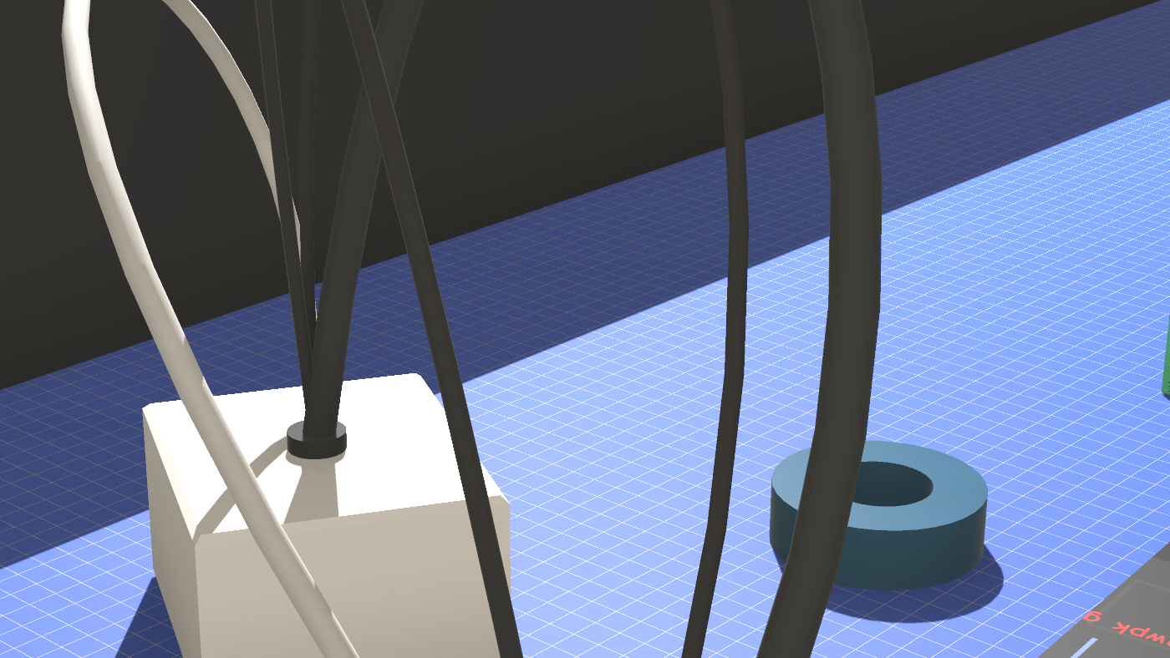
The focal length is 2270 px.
Q1. How much distance separates the camera from the spot at pixel x=471, y=279, in m?
A1. 0.898 m.

Q2. How much distance separates the camera from the spot at pixel x=55, y=10, in m?
A2. 0.797 m.

Q3. How much distance separates the camera from the spot at pixel x=190, y=654, in m?
A3. 0.593 m.

Q4. How much distance separates the camera from the spot at pixel x=106, y=387, in m?
A4. 0.791 m.

Q5. How much distance separates the camera from the spot at pixel x=66, y=22, in m?
A5. 0.440 m.

Q6. How much distance separates the camera from the spot at pixel x=551, y=179, in m?
A6. 1.023 m.

Q7. Along the viewing direction, how far away is the spot at pixel x=592, y=272, in m?
A7. 0.907 m.

Q8. Estimate the distance that separates the spot at pixel x=592, y=272 and the spot at pixel x=551, y=179. Give it in m.
A8. 0.126 m.

